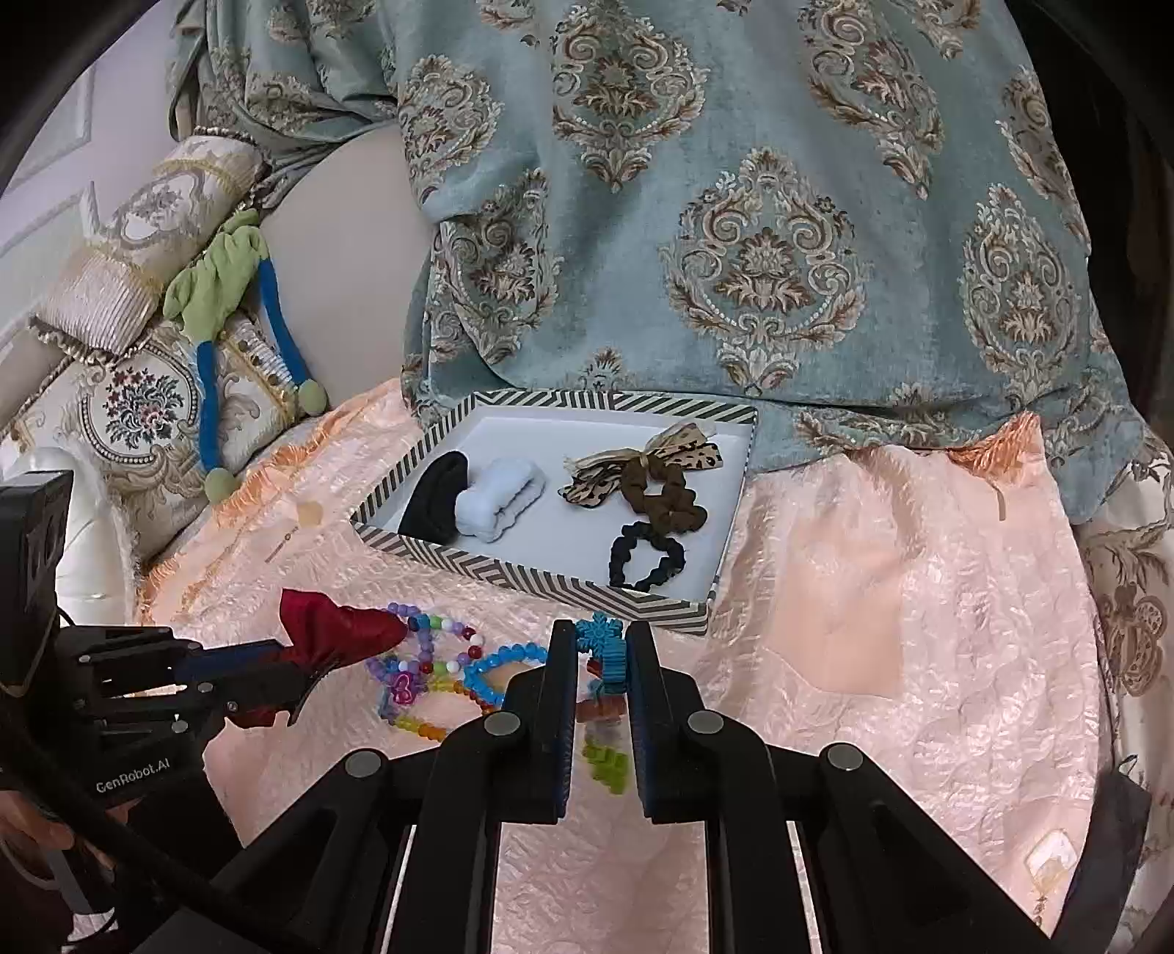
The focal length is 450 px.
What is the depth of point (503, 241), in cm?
46.3
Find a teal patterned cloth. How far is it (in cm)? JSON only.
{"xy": [808, 210], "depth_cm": 32.9}
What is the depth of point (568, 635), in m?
0.114
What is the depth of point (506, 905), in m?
0.163
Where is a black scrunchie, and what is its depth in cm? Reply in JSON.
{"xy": [637, 531], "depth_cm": 34.0}
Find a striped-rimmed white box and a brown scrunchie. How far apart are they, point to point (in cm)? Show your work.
Striped-rimmed white box: pixel (556, 551), depth ≈ 35.3 cm
Brown scrunchie: pixel (670, 511), depth ≈ 33.6 cm
Difference in the image plane ≈ 9.2 cm
Depth difference = 35.3 - 33.6 = 1.7 cm
Distance = √(difference in the image plane² + depth difference²) = √(9.2² + 1.7²) = 9.4 cm
